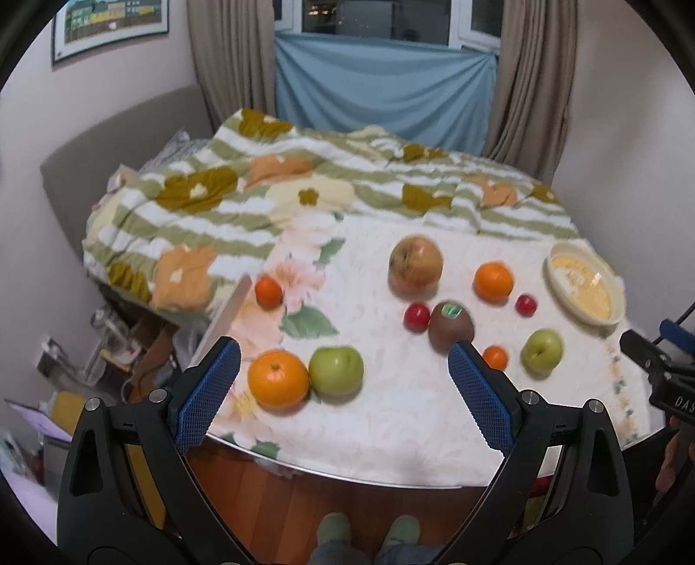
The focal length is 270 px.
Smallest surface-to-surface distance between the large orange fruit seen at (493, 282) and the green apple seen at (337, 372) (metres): 0.20
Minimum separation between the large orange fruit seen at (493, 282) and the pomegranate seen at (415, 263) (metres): 0.06
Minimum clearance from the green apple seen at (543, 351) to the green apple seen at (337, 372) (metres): 0.20
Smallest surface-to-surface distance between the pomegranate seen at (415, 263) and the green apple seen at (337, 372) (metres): 0.12
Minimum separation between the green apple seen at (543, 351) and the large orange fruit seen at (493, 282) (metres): 0.07
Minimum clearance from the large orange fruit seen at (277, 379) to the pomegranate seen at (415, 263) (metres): 0.15
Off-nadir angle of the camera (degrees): 42
